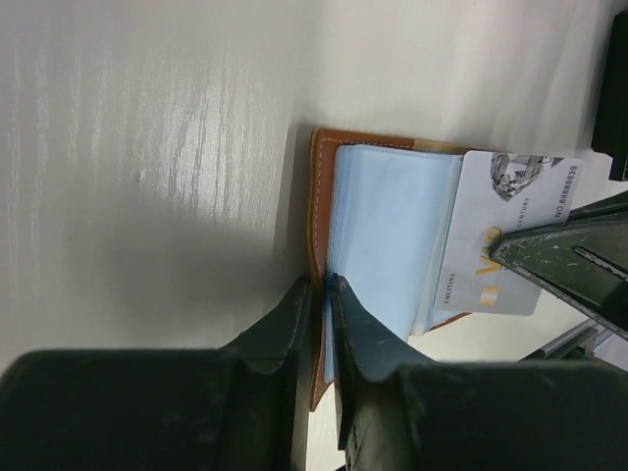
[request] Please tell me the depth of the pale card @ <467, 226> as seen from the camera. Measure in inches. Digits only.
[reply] 7.1
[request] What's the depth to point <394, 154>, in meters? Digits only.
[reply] 0.145
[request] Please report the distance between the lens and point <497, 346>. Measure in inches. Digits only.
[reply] 12.6
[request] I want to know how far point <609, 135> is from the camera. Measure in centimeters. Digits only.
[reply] 28.5
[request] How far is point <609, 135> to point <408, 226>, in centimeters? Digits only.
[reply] 23.0
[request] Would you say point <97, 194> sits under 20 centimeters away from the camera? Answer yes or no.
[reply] yes
